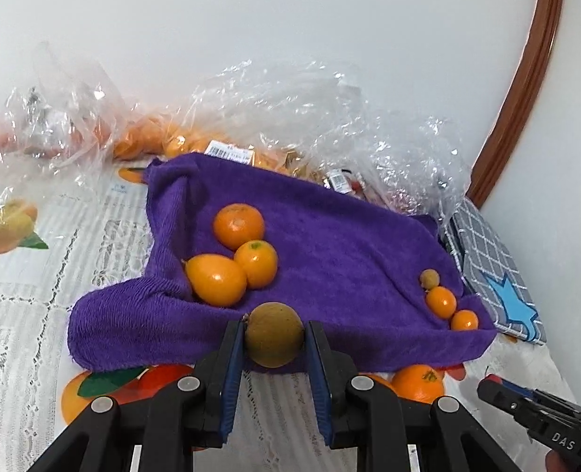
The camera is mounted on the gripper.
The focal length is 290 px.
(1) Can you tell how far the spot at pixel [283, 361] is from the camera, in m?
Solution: Somewhere near 0.114m.
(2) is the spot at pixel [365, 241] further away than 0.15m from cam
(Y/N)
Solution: Y
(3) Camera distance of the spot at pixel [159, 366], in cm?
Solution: It's about 13.4cm away.
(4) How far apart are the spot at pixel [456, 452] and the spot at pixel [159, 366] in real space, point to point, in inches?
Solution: It's about 5.7in.
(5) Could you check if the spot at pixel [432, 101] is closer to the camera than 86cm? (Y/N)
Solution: Y
